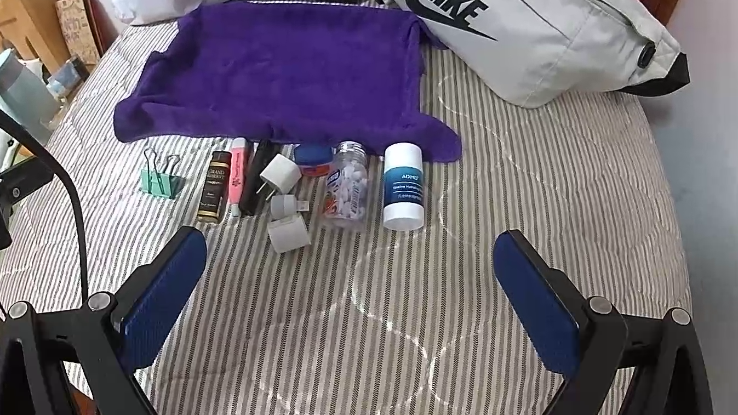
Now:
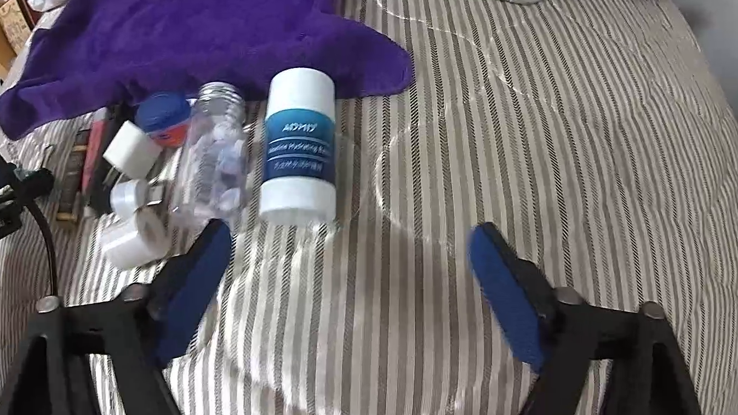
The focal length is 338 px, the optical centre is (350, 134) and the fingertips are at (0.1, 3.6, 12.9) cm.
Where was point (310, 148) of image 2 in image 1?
[416, 188]
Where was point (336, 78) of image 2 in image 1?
[422, 150]
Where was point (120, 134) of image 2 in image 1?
[276, 163]
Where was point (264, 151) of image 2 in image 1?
[382, 186]
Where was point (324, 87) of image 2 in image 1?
[419, 155]
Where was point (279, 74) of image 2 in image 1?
[393, 145]
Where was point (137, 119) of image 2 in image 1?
[291, 155]
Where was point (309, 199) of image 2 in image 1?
[415, 215]
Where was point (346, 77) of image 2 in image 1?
[426, 149]
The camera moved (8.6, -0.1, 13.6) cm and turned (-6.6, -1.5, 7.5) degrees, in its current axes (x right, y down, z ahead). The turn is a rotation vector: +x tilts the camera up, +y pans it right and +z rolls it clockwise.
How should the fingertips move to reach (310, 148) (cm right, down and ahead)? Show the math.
In image 1: (416, 188)
Lens distortion: small
Without the rotation = (416, 188) rotated by (6.6, 1.5, -7.5) degrees = (428, 139)
Disparity in x = 428 - 310 = 118 px
Pixels from centre = 428 - 350 = 78 px
Depth = (focal length × move right - pixels from centre × move ahead) / disparity = (338 × 8.6 - 78 × 13.6) / 118 = (2906.8 - 1060.8) / 118 = 1846 / 118 = 15.6 cm
Right of the camera = (x - centre x) × depth / focal length = (310 - 350) × 15.6 / 338 = -1.8 cm
Down from the camera = (y - centre y) × depth / focal length = (148 - 134) × 15.6 / 338 = 0.6 cm
Offset = (right, down, depth) - fingertips = (-1.8, 0.6, 15.6) - (0.1, 3.6, 12.9) = (-1.9, -3.0, 2.7) cm
Between the fingers? no
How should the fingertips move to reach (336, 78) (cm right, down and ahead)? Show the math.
In image 1: (422, 150)
Lens distortion: small
Without the rotation = (422, 150) rotated by (6.6, 1.5, -7.5) degrees = (430, 101)
Disparity in x = 430 - 336 = 94 px
Pixels from centre = 430 - 350 = 80 px
Depth = (focal length × move right - pixels from centre × move ahead) / disparity = (338 × 8.6 - 80 × 13.6) / 94 = (2906.8 - 1088) / 94 = 1818.8 / 94 = 19.3 cm
Right of the camera = (x - centre x) × depth / focal length = (336 - 350) × 19.3 / 338 = -0.8 cm
Down from the camera = (y - centre y) × depth / focal length = (78 - 134) × 19.3 / 338 = -3.2 cm
Offset = (right, down, depth) - fingertips = (-0.8, -3.2, 19.3) - (0.1, 3.6, 12.9) = (-0.9, -6.8, 6.4) cm
Between the fingers? no
